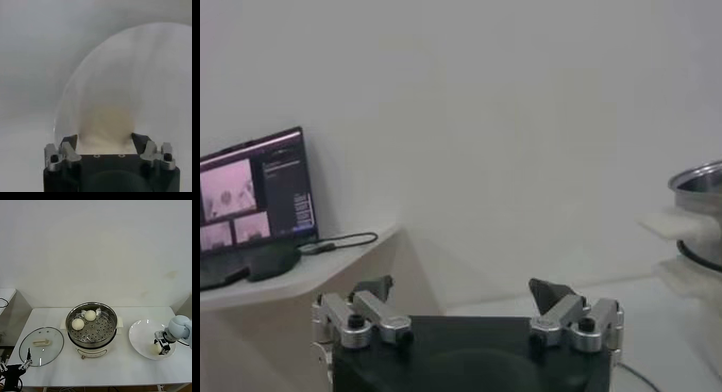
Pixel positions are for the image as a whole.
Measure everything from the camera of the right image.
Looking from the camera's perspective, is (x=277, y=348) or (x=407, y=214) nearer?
(x=407, y=214)

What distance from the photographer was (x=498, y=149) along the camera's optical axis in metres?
0.710

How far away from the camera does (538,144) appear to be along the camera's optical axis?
693mm

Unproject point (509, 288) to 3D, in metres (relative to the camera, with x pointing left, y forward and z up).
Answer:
(-0.102, 0.737, -0.195)

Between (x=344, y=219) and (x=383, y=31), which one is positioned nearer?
(x=383, y=31)

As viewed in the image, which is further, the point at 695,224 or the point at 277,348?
the point at 277,348

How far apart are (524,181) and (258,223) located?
621mm

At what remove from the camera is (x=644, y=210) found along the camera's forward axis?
2.194 feet

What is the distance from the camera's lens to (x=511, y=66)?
687 millimetres

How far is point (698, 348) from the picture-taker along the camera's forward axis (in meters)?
0.447

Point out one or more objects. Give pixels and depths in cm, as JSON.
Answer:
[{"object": "laptop", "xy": [250, 202], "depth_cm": 81.2}]

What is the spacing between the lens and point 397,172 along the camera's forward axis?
76.0cm

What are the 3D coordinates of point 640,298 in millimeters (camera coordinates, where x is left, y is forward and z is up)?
(-306, 604, -175)

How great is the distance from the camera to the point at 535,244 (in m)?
0.717

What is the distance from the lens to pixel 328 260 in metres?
0.543

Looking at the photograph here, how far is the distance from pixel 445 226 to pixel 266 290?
38.2 cm

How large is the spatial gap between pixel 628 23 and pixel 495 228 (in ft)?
1.483

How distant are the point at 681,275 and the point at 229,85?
0.982 meters
